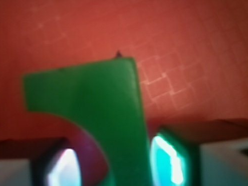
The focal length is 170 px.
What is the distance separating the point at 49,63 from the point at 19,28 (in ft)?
0.07

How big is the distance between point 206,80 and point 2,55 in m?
0.09

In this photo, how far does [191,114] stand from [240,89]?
1.03 inches

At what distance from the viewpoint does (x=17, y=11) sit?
0.219 feet

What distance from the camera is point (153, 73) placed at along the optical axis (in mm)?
72

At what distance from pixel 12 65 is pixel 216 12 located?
95 mm

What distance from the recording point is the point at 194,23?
73 millimetres

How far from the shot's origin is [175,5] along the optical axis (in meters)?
0.07

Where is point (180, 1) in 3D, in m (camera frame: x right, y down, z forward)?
(0.025, -0.041, 0.072)

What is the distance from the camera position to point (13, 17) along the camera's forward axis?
6.7 centimetres

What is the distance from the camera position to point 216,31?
0.07 meters

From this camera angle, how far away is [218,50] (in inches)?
2.92

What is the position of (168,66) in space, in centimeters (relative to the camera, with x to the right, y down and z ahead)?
(2.0, -1.2, 7.3)

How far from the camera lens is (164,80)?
0.07 metres

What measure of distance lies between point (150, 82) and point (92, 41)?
31 millimetres

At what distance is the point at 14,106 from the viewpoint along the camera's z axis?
0.222 feet

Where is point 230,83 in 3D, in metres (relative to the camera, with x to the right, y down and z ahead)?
(0.048, -0.004, 0.075)
